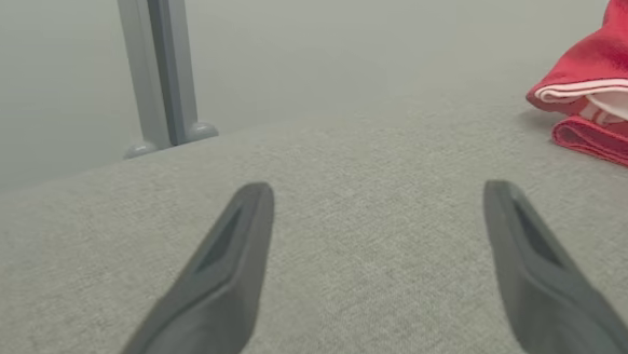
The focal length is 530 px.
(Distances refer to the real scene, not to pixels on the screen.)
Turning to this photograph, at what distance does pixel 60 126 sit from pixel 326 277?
0.430 meters

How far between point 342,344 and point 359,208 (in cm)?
8.3

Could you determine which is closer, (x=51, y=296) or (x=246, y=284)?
(x=246, y=284)

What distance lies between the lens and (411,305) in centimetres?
20.2

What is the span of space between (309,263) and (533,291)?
152 mm

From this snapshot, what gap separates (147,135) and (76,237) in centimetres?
38.3

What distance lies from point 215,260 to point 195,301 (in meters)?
0.010

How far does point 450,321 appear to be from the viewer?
0.195m

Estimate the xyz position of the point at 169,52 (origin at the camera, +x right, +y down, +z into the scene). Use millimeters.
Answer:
(-158, -138, 601)

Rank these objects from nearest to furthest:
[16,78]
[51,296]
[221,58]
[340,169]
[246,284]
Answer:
[246,284], [51,296], [340,169], [16,78], [221,58]

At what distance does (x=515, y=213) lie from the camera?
91 millimetres

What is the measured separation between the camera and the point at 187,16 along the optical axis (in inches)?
23.27

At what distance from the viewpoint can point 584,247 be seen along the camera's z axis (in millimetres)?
227

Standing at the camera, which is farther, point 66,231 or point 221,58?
point 221,58

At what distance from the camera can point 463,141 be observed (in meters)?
0.321

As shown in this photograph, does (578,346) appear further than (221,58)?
No

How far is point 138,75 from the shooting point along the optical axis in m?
0.584

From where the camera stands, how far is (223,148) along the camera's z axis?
32.7cm

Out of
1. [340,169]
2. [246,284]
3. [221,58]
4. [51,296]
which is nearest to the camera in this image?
[246,284]

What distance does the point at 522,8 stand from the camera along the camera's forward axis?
884mm

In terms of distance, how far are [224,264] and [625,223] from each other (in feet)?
0.749

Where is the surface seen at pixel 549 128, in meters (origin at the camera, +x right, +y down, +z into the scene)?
(0.158, -0.031, 0.341)

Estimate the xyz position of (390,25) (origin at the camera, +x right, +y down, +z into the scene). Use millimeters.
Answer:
(108, -217, 744)
